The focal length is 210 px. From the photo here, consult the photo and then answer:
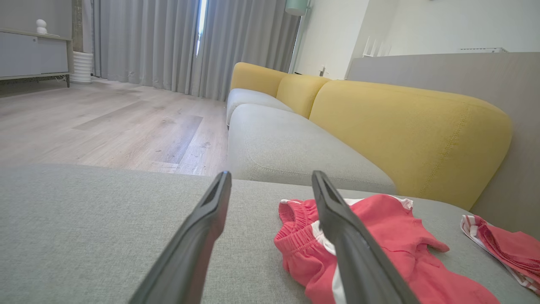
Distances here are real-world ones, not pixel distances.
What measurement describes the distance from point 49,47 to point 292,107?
7.524 ft

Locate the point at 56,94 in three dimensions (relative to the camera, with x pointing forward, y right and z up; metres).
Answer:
(1.804, -1.968, 0.616)

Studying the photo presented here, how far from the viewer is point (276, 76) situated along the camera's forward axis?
2630 millimetres

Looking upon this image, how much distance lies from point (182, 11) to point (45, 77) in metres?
1.878

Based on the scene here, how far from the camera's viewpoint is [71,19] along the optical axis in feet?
7.098

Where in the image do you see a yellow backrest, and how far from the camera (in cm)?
(401, 126), 79.7 cm

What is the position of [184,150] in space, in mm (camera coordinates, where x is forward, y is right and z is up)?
(1352, -560, 70)

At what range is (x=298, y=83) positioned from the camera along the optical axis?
1988mm

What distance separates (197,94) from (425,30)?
3019 mm

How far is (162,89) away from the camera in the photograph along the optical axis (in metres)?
3.212

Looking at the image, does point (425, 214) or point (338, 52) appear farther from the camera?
point (338, 52)

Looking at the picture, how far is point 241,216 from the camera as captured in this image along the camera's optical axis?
29.0 cm

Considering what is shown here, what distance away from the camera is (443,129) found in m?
0.650

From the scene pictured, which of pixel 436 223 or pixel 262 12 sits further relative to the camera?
pixel 262 12

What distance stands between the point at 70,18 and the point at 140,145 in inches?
88.64

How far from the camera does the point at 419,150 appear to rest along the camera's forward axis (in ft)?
2.327

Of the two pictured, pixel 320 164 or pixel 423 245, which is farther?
pixel 320 164

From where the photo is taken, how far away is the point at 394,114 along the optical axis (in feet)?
2.756
